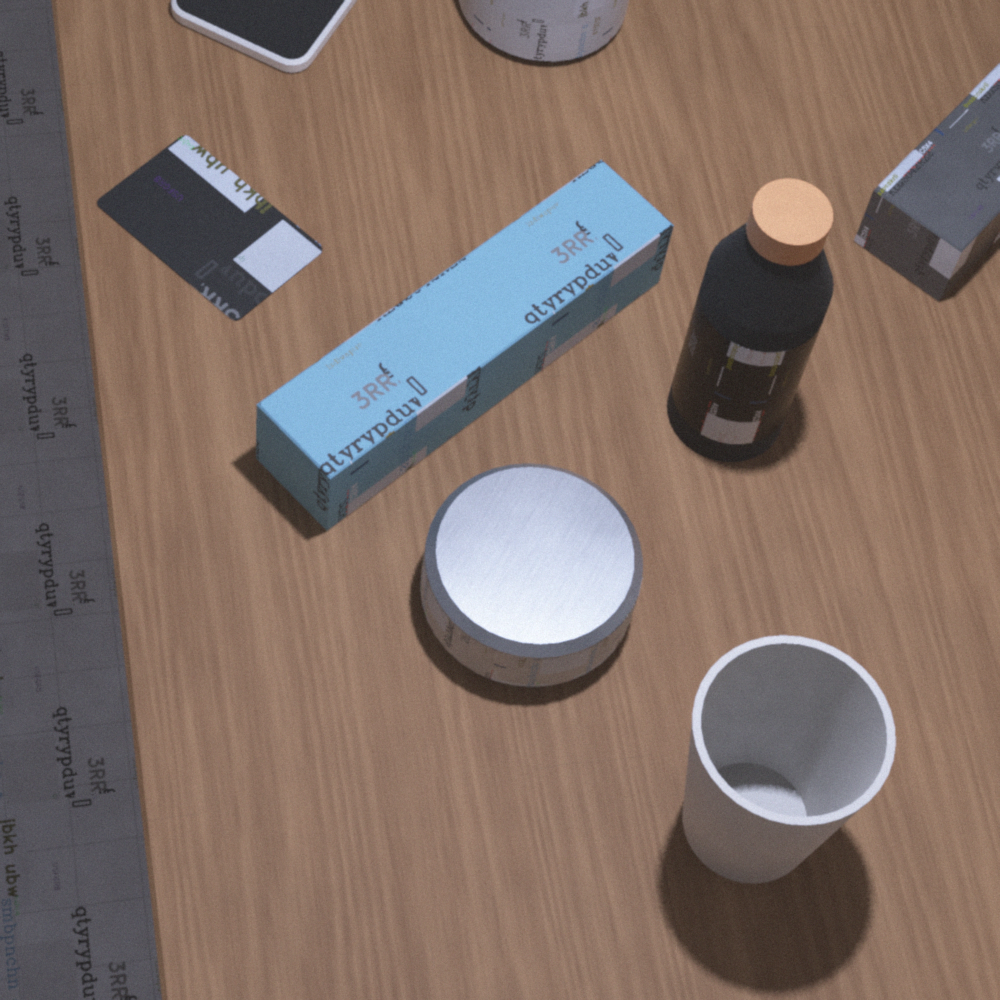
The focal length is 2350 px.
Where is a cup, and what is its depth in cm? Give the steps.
Position in the image: (781, 755)
Endpoints: (704, 678), (839, 827)
Size in pixels = sqrt((839 - 704)^2 + (827 - 678)^2) = 201 px
Actual size: about 6.9 cm
Distance from the camera = focal length * actual size / size in pixels = 2350 * 6.9 / 201 = 80.7 cm
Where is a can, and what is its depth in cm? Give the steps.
Position in the image: (530, 575)
Endpoints: (503, 683), (557, 467)
Size in pixels = sqrt((557 - 503)^2 + (683 - 467)^2) = 223 px
Actual size: about 8.8 cm
Distance from the camera = focal length * actual size / size in pixels = 2350 * 8.8 / 223 = 92.7 cm
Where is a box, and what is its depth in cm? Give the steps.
Position in the image: (460, 344)
Endpoints: (276, 478), (647, 201)
Size in pixels = sqrt((647 - 276)^2 + (478 - 201)^2) = 463 px
Actual size: about 19.5 cm
Distance from the camera = focal length * actual size / size in pixels = 2350 * 19.5 / 463 = 99.0 cm
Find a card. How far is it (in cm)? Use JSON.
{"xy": [210, 227], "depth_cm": 100.6}
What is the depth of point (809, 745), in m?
0.879
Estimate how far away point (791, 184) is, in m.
0.869
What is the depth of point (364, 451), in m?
0.910
